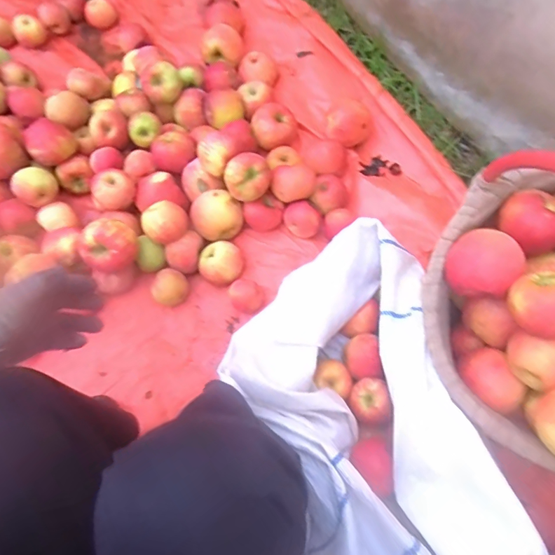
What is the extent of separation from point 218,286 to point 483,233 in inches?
17.08

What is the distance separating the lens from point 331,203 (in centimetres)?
73.6

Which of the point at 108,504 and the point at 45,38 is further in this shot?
the point at 45,38

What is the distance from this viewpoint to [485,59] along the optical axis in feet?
2.059

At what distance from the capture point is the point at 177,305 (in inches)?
29.56

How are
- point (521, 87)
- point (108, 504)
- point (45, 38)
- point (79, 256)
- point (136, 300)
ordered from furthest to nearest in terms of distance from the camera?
1. point (45, 38)
2. point (136, 300)
3. point (79, 256)
4. point (521, 87)
5. point (108, 504)

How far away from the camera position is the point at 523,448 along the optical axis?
45.6cm

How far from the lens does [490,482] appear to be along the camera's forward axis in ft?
1.468

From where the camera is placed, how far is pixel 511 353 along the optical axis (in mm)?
489

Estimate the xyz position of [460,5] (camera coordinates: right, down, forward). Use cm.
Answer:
(25.9, -38.3, 59.7)

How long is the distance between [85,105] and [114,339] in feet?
1.531

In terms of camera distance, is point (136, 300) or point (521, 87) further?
point (136, 300)

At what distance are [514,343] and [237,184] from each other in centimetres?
45.2

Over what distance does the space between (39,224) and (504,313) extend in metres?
0.769

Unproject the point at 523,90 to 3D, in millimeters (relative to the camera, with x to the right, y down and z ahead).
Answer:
(351, -268, 604)

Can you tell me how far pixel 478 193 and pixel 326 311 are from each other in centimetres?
24.4

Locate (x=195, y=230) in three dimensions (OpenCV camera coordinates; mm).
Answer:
(-145, -83, 744)

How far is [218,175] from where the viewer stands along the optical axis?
0.702 m

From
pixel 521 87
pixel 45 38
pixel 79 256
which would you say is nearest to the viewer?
pixel 521 87

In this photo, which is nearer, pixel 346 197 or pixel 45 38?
pixel 346 197

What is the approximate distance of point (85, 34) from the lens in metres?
0.966

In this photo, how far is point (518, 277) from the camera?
0.467 metres

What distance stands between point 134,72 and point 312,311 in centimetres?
60.7
